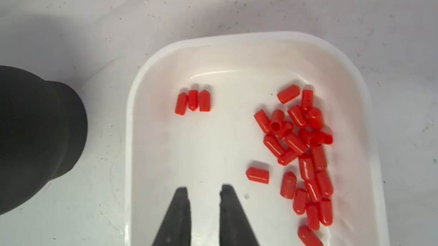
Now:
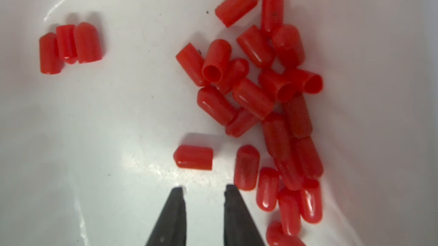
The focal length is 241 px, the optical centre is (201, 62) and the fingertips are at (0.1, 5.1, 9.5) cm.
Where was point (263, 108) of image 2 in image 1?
[300, 150]
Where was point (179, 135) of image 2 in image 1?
[248, 161]
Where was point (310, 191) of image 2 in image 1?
[325, 203]
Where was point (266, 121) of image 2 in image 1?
[301, 158]
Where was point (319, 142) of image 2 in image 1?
[331, 173]
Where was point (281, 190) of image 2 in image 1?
[308, 201]
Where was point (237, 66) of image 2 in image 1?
[287, 125]
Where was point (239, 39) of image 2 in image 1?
[289, 111]
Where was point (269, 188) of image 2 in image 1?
[301, 199]
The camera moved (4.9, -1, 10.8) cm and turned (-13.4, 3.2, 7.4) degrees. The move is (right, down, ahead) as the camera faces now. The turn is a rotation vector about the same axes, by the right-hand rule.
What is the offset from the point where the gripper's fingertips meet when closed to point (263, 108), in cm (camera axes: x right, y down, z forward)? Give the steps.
Same point in image 1: (300, 150)
Lens distortion: small, but non-square pixels can throw off triangulation
Estimated depth ~ 10.2 cm
Right of the camera = (x - centre x) * depth / focal length = (263 - 201) * 10.2 / 241 = 2.6 cm
Down from the camera = (y - centre y) * depth / focal length = (108 - 62) * 10.2 / 241 = 1.9 cm
Offset = (right, down, depth) - fingertips = (2.6, 1.9, 10.2) - (0.1, 5.1, 9.5) = (2.5, -3.2, 0.7) cm
Between the fingers? no
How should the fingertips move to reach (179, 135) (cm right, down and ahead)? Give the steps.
Same point in image 1: (248, 161)
Lens distortion: small
Corrected for the turn = (248, 161) rotated by (13.4, -3.2, -7.4) degrees = (240, 94)
Shift in x = 240 - 179 = 61 px
Pixels from centre = 240 - 201 = 39 px
Depth = (focal length * move right - pixels from centre * move ahead) / shift = (241 * 4.9 - 39 * 10.8) / 61 = (1180.9 - 421.2) / 61 = 759.7 / 61 = 12.5 cm
Right of the camera ~ -1.1 cm
Down from the camera ~ 3.5 cm
Offset = (right, down, depth) - fingertips = (-1.1, 3.5, 12.5) - (0.1, 5.1, 9.5) = (-1.2, -1.6, 3.0) cm
Between the fingers? no
